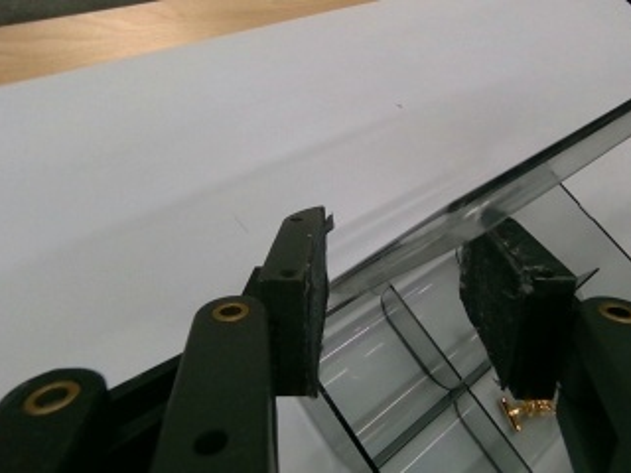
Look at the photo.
Query: How far does the spot at pixel column 417, row 142 lie from the point of view of this shot? [centimetres] Leave out the unit.
Result: 29.2
Query: Need the camera-distance difference: the spot at pixel column 484, row 156 minus the spot at pixel column 261, row 322. [centimetres] Leave out the unit.
Result: 22.7
Query: I need to know which is nearer the camera, the spot at pixel column 66, row 133 or the spot at pixel column 292, row 308.
Result: spot at pixel column 292, row 308
Query: Distance of the spot at pixel column 243, row 318 from the lens? [centimetres] Leave out the unit.
Result: 7.3
